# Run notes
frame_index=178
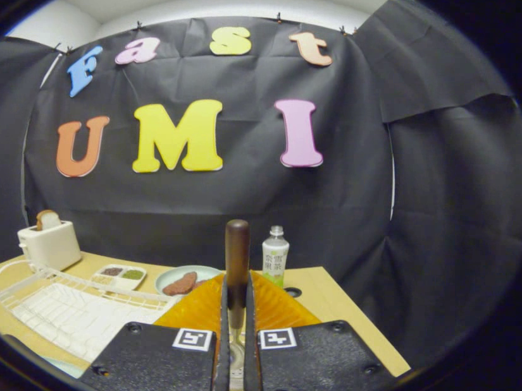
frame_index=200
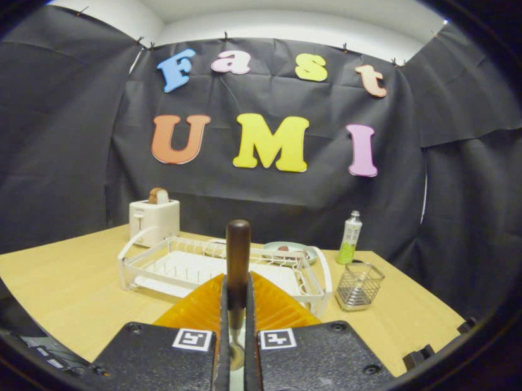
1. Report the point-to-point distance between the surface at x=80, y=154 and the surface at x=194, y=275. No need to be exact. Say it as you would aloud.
eighty-eight centimetres
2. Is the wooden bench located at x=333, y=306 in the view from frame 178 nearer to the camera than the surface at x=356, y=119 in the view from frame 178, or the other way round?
the wooden bench located at x=333, y=306 in the view from frame 178
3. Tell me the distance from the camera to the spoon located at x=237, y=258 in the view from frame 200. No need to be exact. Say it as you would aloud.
eleven centimetres
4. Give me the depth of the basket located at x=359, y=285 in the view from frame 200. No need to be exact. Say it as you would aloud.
thirty-three centimetres
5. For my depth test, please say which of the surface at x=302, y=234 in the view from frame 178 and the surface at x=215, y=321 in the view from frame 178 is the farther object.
the surface at x=302, y=234 in the view from frame 178
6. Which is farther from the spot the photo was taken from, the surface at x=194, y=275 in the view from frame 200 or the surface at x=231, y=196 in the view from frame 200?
the surface at x=231, y=196 in the view from frame 200
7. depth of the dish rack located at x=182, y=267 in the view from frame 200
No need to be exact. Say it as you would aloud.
forty-eight centimetres
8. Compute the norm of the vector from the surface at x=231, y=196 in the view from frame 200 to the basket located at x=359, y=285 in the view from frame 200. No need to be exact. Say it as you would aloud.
seventy-two centimetres
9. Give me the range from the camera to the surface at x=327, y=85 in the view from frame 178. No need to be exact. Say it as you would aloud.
seventy-one centimetres
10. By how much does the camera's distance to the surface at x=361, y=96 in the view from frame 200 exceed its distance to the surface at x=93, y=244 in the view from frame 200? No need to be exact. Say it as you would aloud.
forty-six centimetres
